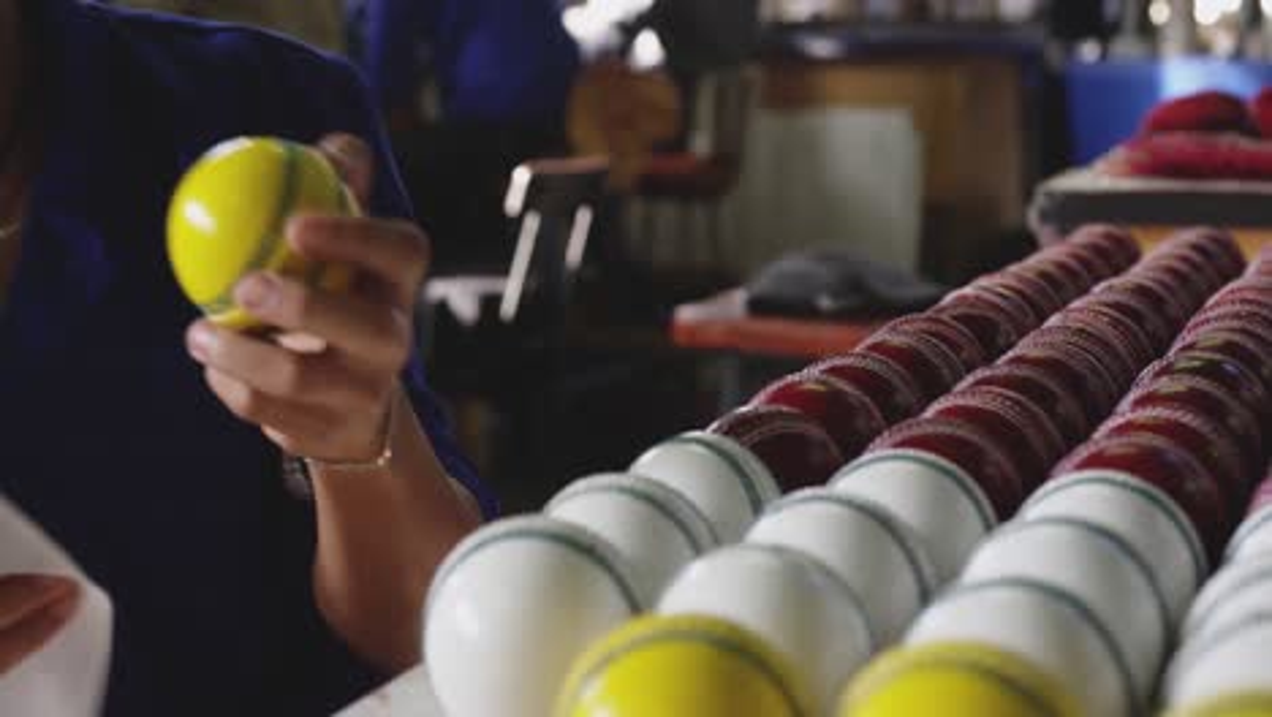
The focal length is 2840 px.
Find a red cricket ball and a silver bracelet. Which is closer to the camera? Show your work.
Red cricket ball: pixel (1161, 476), depth ≈ 111.2 cm
Silver bracelet: pixel (371, 463), depth ≈ 127.0 cm
Comparison: 111.2 < 127.0
Closer to the camera: red cricket ball
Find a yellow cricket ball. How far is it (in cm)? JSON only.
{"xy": [248, 221], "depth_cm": 110.1}
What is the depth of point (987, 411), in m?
1.199
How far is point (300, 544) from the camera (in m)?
1.456
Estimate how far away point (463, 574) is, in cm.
102.3
